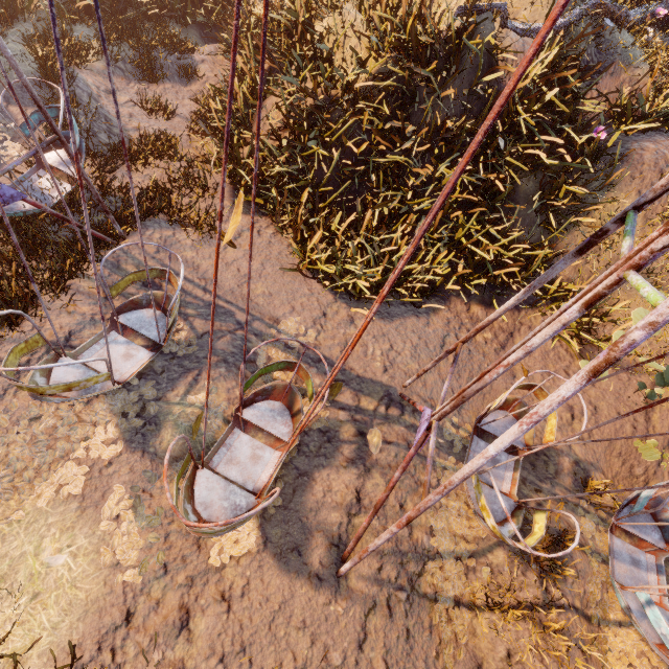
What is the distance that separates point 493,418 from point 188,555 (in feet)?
16.4

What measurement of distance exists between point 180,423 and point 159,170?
651cm

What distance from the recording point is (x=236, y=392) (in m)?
5.44

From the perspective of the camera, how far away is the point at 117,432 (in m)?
4.72

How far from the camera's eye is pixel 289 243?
300 inches

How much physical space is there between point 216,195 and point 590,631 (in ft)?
33.8

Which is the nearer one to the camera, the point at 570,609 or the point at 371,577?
the point at 371,577

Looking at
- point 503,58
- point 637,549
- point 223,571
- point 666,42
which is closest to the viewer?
point 223,571

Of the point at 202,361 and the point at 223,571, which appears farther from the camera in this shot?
the point at 202,361

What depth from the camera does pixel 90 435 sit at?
467cm

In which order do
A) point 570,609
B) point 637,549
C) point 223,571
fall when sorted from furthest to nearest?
point 637,549, point 570,609, point 223,571

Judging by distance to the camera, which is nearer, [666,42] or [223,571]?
[223,571]

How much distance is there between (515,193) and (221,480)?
8.56m

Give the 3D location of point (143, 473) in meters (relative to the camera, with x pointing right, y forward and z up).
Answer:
(-2.50, 4.38, -1.81)

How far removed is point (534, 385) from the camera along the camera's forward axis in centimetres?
538

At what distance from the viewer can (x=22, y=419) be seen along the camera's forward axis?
14.4 feet

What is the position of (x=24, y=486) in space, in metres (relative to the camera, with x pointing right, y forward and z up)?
(-3.85, 4.16, -1.89)

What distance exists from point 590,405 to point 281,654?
7.25m

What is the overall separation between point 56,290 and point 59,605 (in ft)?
14.2

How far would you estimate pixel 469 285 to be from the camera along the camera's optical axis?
752cm

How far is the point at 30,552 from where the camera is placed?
3.79 metres

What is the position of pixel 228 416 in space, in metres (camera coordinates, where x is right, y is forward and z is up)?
(-1.68, 5.29, -1.30)

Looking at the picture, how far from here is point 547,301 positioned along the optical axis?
7.77m
